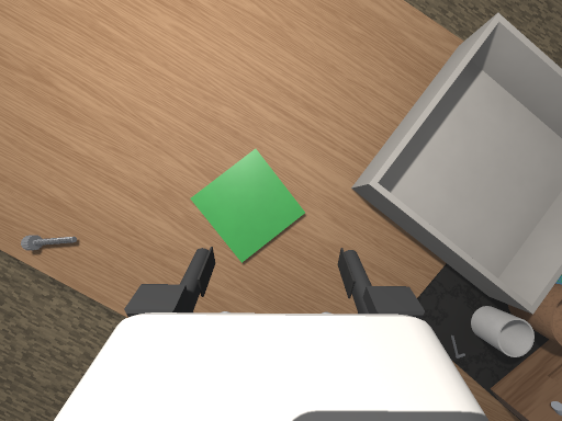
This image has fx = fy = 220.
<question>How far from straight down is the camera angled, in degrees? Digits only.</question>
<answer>3</answer>
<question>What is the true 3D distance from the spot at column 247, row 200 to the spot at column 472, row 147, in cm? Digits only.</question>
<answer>32.9</answer>
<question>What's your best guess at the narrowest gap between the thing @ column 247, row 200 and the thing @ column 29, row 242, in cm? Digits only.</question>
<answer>15.3</answer>
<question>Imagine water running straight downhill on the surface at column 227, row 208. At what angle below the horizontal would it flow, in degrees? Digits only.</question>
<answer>0</answer>
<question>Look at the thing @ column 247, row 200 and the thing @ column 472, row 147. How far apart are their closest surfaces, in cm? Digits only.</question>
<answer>7.4</answer>
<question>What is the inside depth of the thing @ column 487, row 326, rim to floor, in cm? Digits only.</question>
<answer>3.6</answer>
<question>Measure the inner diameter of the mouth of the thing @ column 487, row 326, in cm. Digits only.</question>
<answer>4.7</answer>
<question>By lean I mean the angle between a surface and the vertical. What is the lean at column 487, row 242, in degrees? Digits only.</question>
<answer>90</answer>
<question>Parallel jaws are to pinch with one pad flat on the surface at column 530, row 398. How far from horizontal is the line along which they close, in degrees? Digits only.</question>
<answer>0</answer>
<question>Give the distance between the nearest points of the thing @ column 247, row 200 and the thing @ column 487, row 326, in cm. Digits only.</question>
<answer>29.0</answer>
